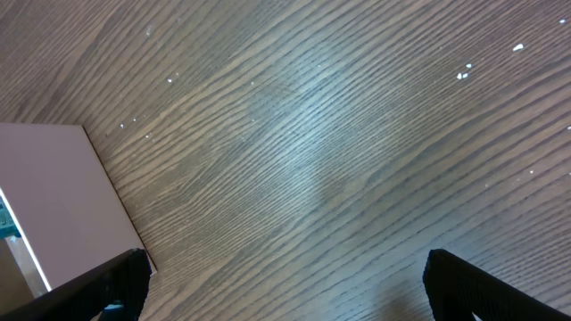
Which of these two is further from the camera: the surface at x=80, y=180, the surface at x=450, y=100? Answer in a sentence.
It would be the surface at x=80, y=180.
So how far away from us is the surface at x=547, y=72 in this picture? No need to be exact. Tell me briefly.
Around 217 mm.
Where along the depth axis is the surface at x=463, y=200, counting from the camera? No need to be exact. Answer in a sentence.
The camera is 238 mm from the surface at x=463, y=200.
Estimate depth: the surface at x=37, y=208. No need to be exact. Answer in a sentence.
It's 237 mm away.
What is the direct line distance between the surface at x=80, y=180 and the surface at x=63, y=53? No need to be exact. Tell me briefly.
153 mm
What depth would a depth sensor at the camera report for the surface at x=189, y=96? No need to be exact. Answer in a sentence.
The camera is 291 mm from the surface at x=189, y=96.
